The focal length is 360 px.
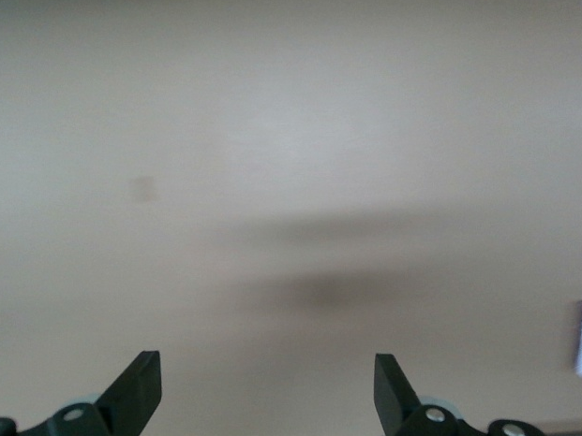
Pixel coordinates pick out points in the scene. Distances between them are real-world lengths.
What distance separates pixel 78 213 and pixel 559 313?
584 mm

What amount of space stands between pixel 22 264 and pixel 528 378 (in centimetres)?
64.2

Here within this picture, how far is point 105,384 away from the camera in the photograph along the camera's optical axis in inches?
18.74

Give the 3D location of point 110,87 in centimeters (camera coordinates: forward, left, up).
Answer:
(41.8, 20.8, 15.0)

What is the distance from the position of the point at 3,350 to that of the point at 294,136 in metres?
0.480

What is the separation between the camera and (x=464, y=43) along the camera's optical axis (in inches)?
15.00

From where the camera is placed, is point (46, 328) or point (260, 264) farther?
point (46, 328)

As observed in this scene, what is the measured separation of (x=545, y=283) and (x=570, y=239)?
5.5cm

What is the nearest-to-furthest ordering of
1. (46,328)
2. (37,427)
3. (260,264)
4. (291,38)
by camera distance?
1. (37,427)
2. (291,38)
3. (260,264)
4. (46,328)

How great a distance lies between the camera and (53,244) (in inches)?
17.83

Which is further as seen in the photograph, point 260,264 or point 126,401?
point 260,264

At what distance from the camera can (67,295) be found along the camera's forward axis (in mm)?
462

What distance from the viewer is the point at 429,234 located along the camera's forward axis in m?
0.414

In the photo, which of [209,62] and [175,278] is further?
[175,278]

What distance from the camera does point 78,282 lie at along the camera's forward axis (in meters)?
0.458

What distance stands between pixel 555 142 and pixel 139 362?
0.446m

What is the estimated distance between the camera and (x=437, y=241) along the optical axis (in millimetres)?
414

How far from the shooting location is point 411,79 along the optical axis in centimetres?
39.0

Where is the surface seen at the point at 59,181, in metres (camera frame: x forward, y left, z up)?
(0.440, 0.282, 0.044)

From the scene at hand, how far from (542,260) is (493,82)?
20.6 centimetres

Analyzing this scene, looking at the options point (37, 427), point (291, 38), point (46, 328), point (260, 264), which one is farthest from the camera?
point (46, 328)

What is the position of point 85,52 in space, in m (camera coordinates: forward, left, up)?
(0.414, 0.234, 0.189)

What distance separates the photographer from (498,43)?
1.242 ft
